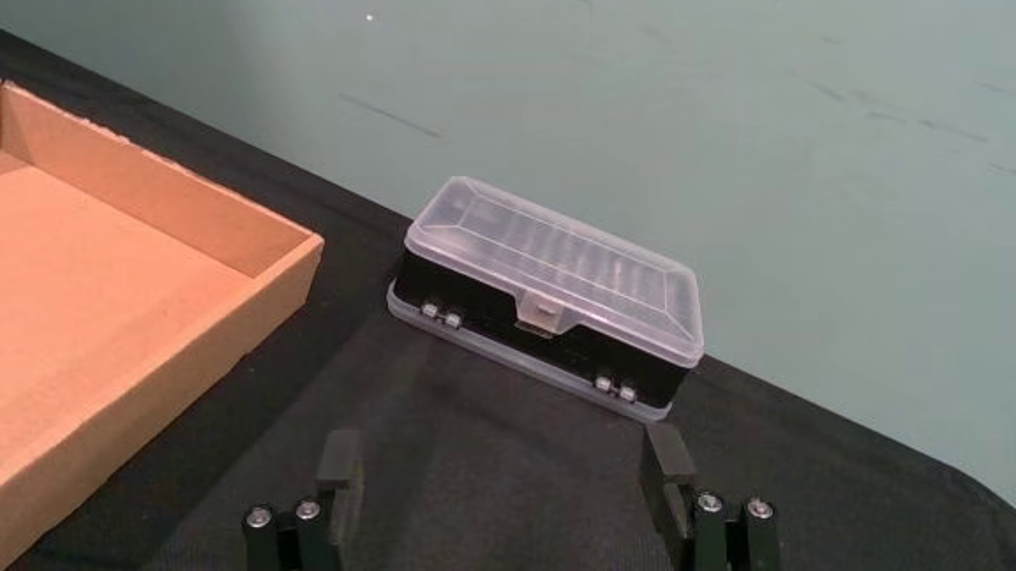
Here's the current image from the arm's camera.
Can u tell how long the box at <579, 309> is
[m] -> About 0.15 m.
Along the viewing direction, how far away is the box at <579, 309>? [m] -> About 0.34 m.
